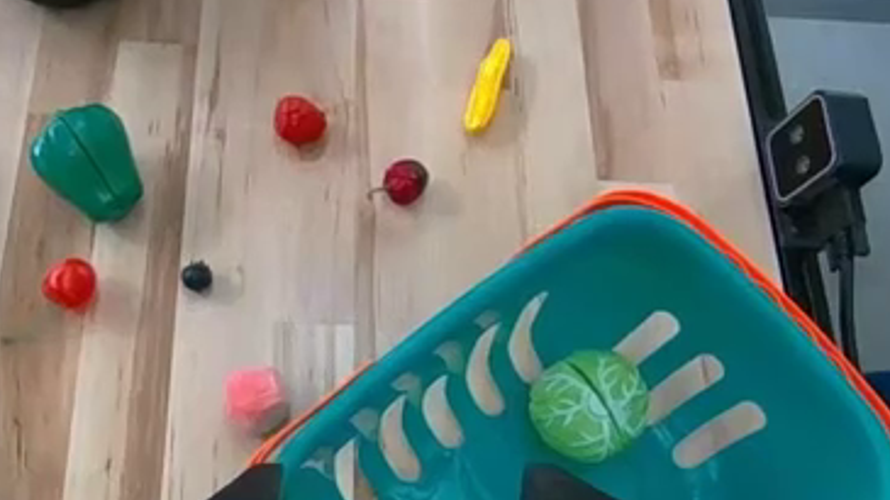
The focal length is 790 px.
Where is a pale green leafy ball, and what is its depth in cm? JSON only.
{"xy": [591, 389], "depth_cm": 35.6}
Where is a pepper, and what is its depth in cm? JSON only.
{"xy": [493, 67], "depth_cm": 43.3}
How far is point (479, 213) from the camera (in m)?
0.421
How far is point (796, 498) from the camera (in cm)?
33.1
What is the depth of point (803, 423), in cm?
32.3
